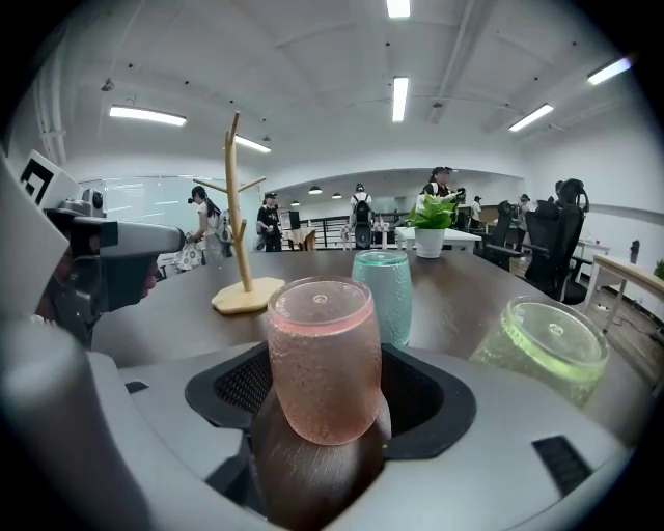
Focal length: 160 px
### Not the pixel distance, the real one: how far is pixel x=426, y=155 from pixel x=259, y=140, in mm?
4496 mm

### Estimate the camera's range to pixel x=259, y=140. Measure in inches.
137.5 in

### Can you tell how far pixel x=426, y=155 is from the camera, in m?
3.095 m

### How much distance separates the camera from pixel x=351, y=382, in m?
0.070 m

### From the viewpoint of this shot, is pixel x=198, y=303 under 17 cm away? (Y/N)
N

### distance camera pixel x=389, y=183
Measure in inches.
182.3 in

